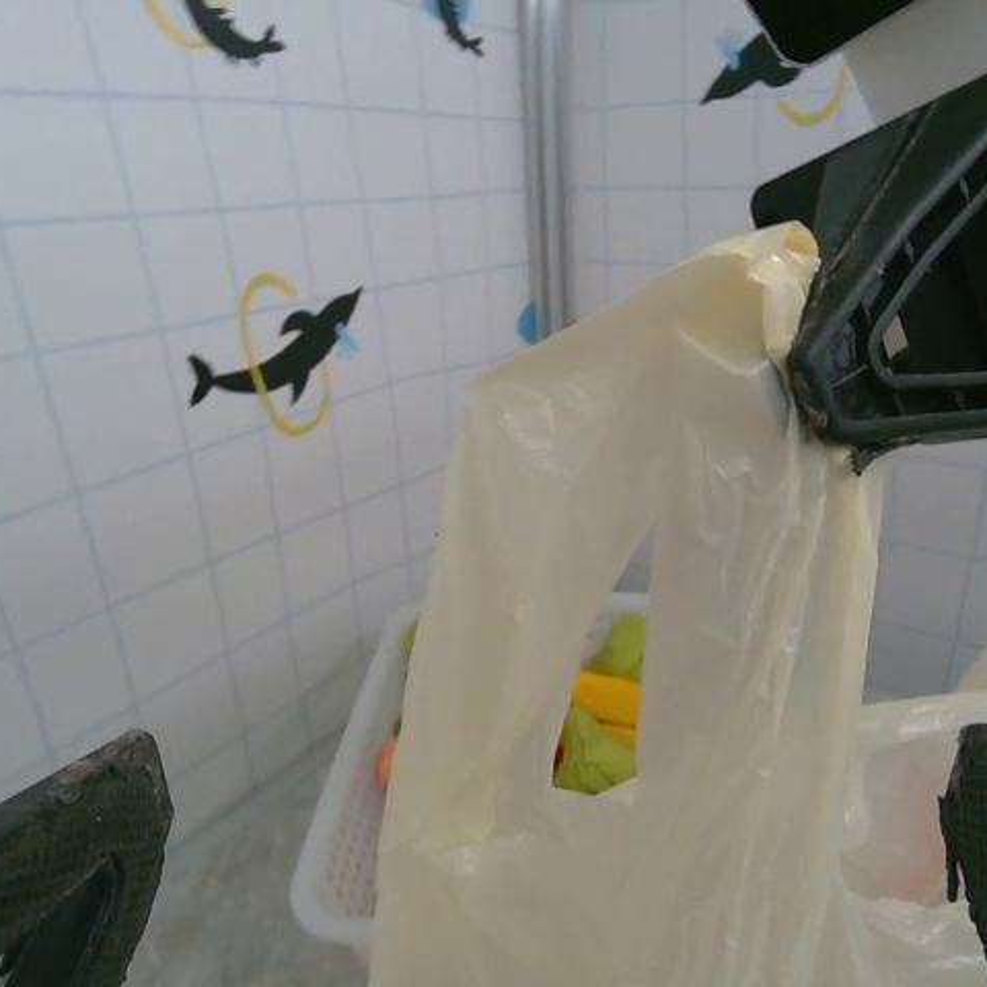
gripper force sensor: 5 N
<question>How far off is the white lattice basket seen at [350, 872] from whoever took this picture? A rough figure will do.</question>
<answer>481 mm</answer>
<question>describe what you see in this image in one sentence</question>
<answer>A dark gripper holds up a cream bag by its handle in front of a white basket with colorful items in it, with white tiled walls decorated with dolphins behind.</answer>
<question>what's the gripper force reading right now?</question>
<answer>The gripper force sensor reads 5 N.</answer>
<question>side-to-side offset of the white lattice basket seen at [350, 872] from fingertips
A rough figure will do.</question>
<answer>left 119 mm</answer>
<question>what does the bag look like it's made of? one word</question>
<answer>Plastic</answer>
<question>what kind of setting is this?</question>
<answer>It's a corner with white grid-patterned walls that have dolphin pictures on them.</answer>
